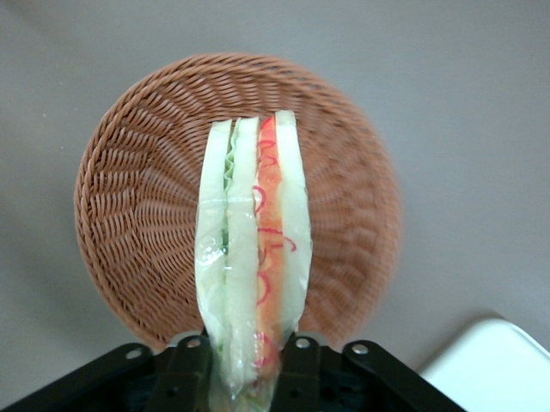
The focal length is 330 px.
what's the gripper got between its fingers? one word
sandwich
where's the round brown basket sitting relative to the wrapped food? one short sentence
The basket is underneath the wrapped food.
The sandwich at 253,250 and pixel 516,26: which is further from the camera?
pixel 516,26
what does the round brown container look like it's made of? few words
woven wicker or rattan-like material
